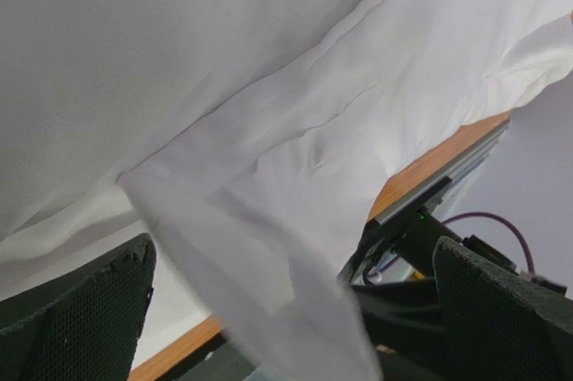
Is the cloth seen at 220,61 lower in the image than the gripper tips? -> No.
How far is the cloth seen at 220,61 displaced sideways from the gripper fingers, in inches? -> Left 1.0 in.
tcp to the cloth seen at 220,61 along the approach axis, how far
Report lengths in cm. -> Approximately 5.1 cm.
